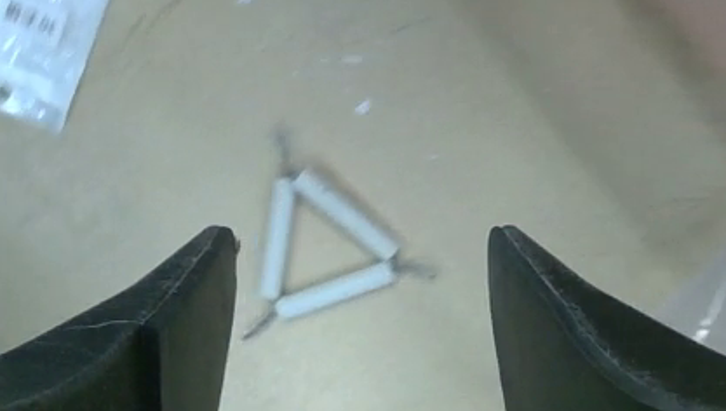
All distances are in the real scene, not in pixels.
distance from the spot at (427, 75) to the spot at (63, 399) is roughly 282 millimeters
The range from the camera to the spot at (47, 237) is 348 millimeters.
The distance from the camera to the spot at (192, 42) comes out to 336 millimeters.
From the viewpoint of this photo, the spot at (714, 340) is 346 millimeters away.
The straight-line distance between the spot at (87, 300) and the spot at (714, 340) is 288 millimeters.
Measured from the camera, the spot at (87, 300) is 351 millimeters away.
